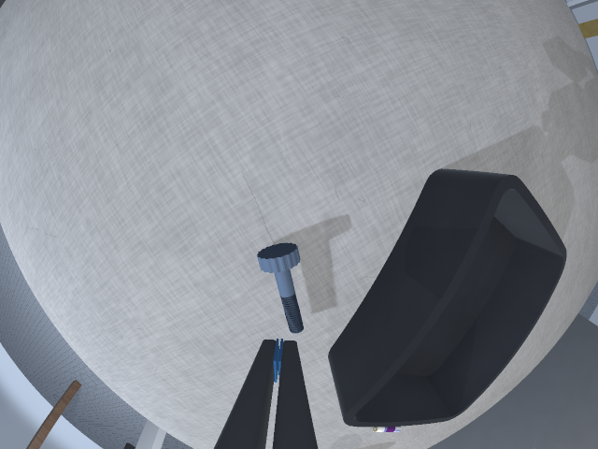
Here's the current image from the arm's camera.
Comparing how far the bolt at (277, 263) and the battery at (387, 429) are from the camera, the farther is the battery.
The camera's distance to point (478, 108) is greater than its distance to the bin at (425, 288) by 1.0 inches.
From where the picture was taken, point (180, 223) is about 5.5 inches away.
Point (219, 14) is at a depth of 4.2 inches.
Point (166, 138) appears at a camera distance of 5.0 inches.
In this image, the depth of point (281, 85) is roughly 4.9 inches.
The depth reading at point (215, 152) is 5.2 inches.
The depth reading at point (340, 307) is 6.3 inches.
